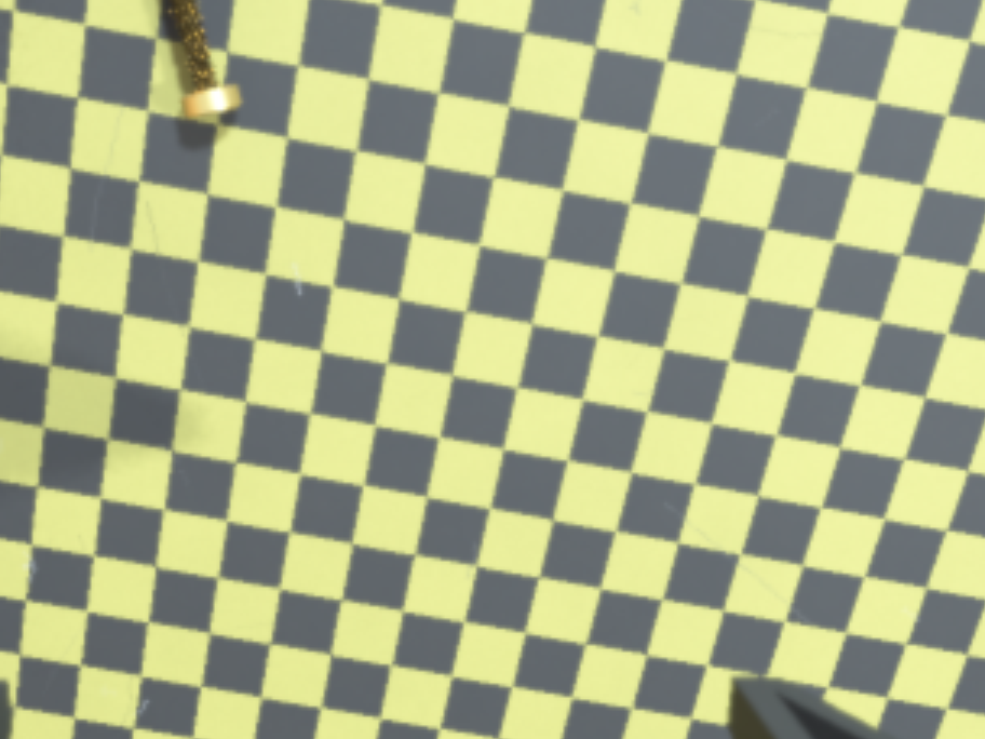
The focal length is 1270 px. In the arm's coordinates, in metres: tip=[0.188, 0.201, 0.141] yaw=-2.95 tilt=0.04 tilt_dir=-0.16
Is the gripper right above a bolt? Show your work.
Bolt: pixel (192, 30)
Where the gripper would land: (389, 445)
Error right in the image ≈ -0.024 m
Error up in the image ≈ 0.058 m
Image right, in the arm's axes = (cos(yaw), sin(yaw)) = (cos(-2.95), sin(-2.95)) = (-0.982, -0.190)
Image up, in the arm's axes = (-sin(yaw), cos(yaw)) = (0.190, -0.982)
Move = error right × image right + error up × image up = -0.024 × (-0.982, -0.190) + 0.058 × (0.190, -0.982) = (0.035, -0.052) m
New position = tip + move = (0.188, 0.201) + (0.035, -0.052) = (0.223, 0.149) m
Length of the move = √(0.035² + (-0.052)²) = 0.063 m
Lined up (within 0.02 m)? 0.063 ≥ 0.02, so no
